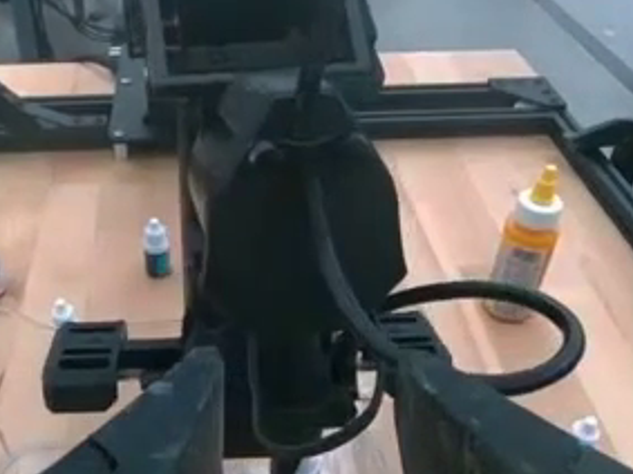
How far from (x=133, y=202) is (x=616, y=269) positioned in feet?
1.308

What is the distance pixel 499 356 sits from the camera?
0.509 m

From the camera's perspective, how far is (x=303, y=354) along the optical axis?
0.244m

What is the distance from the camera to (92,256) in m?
0.563

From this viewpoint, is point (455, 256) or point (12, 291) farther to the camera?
point (455, 256)

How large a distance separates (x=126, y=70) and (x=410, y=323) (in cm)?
53.4

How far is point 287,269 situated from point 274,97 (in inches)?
2.02

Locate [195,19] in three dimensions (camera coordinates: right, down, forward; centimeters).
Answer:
(-4.2, -7.4, 25.0)

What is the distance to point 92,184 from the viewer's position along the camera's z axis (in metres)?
0.643

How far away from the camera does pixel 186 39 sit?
0.251 m

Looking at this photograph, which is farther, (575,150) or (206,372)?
(575,150)

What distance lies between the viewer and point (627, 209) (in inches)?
24.91

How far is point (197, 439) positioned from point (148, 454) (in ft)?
0.035

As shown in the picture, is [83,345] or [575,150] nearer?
[83,345]

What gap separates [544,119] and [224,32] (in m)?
0.561

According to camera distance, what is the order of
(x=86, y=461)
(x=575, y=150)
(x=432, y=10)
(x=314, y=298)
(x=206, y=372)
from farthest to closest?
(x=432, y=10) > (x=575, y=150) > (x=314, y=298) > (x=206, y=372) > (x=86, y=461)

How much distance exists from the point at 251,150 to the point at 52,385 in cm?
14.7

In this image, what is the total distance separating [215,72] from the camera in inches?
9.71

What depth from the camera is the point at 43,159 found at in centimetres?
66.8

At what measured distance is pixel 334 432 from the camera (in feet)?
0.865

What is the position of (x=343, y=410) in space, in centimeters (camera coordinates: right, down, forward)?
(0.9, 6.3, 26.2)

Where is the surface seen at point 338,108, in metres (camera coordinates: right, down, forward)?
(0.006, -0.037, 0.213)

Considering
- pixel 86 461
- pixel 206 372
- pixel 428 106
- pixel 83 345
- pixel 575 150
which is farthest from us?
pixel 428 106
